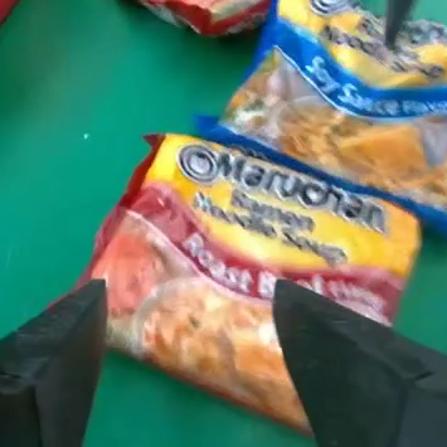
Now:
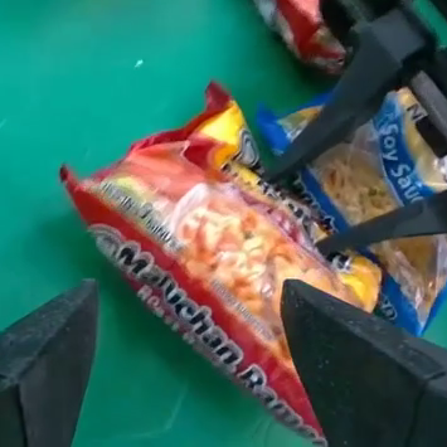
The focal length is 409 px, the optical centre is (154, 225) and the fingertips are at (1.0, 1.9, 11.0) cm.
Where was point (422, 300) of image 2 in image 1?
[441, 196]
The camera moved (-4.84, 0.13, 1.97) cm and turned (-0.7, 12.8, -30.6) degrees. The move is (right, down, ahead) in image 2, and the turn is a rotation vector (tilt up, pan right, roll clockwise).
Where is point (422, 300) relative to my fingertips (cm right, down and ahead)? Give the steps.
Same point in image 1: (441, 196)
Lens distortion: small
Corrected for the turn = (441, 196) rotated by (0.7, -12.8, 30.6) degrees = (304, 306)
Shift in x = 304 - 422 = -118 px
Pixels from centre = 304 - 154 = 150 px
Depth = (focal length * move right - pixels from centre * move ahead) / shift = (409 * (-4.84) - 150 * 1.97) / (-118) = (-1979.56 - 295.5) / (-118) = -2275.06 / (-118) = 19.3 cm
Right of the camera ~ 12.8 cm
Down from the camera ~ 3.6 cm
From the fingertips = (right, down, depth) - fingertips = (12.8, 3.6, 19.3) - (1.0, 1.9, 11.0) = (11.8, 1.7, 8.3) cm
Is that point where the fingertips would close? no
